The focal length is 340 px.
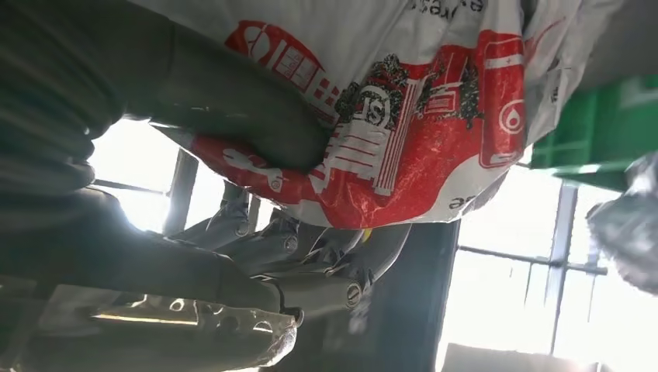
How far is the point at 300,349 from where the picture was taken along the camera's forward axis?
0.30m

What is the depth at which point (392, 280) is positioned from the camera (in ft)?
1.05

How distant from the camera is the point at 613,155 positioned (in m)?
0.34

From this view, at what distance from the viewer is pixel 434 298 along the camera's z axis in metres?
0.34

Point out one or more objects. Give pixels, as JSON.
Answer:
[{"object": "red-printed package", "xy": [403, 124]}]

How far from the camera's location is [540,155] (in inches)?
16.85
